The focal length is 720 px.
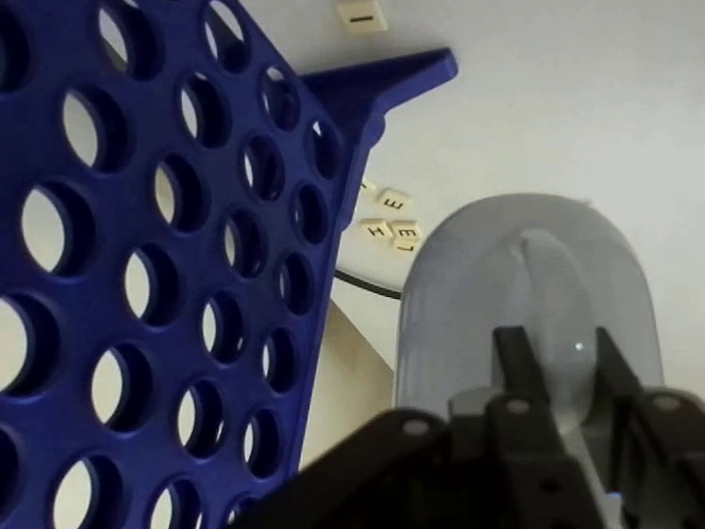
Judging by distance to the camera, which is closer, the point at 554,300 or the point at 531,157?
the point at 554,300

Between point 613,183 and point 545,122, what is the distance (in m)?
0.068

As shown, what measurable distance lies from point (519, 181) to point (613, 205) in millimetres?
61

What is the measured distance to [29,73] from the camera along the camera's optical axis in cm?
18.5

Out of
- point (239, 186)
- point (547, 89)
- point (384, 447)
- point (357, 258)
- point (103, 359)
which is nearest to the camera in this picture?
point (384, 447)

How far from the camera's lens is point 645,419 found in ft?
0.386

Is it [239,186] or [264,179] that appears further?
[264,179]

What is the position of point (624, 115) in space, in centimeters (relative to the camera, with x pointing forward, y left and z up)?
(35.0, -13.6, 7.4)

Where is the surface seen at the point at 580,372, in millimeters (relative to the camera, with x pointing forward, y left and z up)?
(149, -48, -23)

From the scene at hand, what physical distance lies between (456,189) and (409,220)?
5.2cm

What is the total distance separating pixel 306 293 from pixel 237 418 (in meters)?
0.067

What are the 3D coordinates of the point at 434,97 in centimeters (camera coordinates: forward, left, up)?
(36.2, -4.1, 8.4)

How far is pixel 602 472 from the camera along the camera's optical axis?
0.451 feet

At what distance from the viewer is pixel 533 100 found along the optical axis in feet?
1.151

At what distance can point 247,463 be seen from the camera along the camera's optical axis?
246 mm

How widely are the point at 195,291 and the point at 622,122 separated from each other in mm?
236

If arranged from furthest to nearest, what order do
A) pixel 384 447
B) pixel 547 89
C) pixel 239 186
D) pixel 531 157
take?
pixel 531 157, pixel 547 89, pixel 239 186, pixel 384 447

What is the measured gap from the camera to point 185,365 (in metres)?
0.227

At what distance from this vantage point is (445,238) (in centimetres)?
19.4

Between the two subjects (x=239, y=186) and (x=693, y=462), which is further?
(x=239, y=186)

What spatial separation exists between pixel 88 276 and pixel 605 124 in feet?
0.871

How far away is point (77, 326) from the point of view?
193mm

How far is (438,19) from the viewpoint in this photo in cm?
31.6
